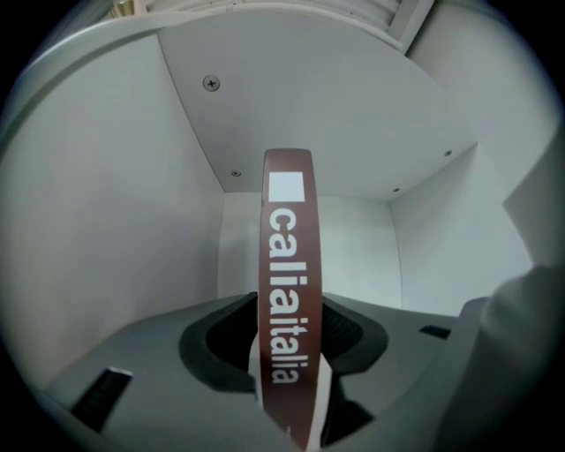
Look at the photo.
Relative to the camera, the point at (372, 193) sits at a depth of 24.4cm.
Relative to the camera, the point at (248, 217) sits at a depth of 22.7cm.
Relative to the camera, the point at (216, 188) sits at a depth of 19.3cm.
